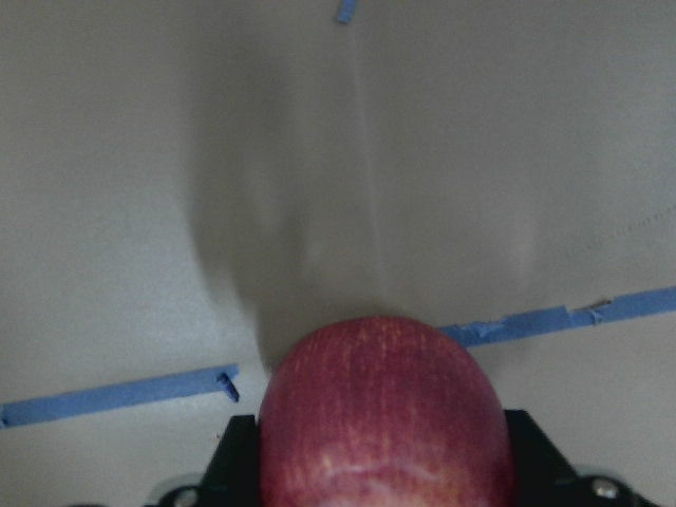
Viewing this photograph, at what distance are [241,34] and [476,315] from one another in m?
0.109

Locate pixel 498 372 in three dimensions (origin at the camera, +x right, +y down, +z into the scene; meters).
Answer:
(0.055, 0.041, 0.171)

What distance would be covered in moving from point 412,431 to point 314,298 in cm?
5.6

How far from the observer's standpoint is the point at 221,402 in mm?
168

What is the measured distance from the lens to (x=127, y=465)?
17.6 centimetres

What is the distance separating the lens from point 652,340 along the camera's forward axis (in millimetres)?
171

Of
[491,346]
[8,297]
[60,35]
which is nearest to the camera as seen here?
[60,35]

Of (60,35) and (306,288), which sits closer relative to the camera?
(60,35)

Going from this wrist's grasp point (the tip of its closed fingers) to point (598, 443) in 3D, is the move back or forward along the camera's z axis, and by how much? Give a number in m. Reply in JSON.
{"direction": "forward", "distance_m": 0.029}

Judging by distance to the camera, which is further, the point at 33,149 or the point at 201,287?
the point at 201,287

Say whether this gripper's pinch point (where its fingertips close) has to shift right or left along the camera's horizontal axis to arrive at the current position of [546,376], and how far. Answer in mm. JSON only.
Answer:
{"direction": "right", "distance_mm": 61}

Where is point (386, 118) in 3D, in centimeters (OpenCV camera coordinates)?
(1.2, -3.6, 13.3)

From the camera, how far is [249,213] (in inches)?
5.56

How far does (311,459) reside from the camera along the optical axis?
11.1cm

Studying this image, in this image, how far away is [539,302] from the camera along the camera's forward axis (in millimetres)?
161

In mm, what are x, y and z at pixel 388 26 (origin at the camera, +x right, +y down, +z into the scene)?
(12, -57, 124)

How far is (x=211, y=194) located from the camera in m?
0.138

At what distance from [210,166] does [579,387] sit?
0.148m

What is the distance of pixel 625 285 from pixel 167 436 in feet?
0.537

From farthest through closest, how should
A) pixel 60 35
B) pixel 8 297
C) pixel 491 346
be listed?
1. pixel 491 346
2. pixel 8 297
3. pixel 60 35

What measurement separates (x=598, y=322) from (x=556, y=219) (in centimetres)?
4.4

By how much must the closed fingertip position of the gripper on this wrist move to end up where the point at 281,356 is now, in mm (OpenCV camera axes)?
(-31, -24, 2)

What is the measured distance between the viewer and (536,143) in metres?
0.139

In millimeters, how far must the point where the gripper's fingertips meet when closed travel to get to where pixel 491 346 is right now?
48

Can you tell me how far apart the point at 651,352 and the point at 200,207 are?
16.1 centimetres

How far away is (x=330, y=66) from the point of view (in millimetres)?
126

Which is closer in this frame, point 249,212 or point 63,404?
point 249,212
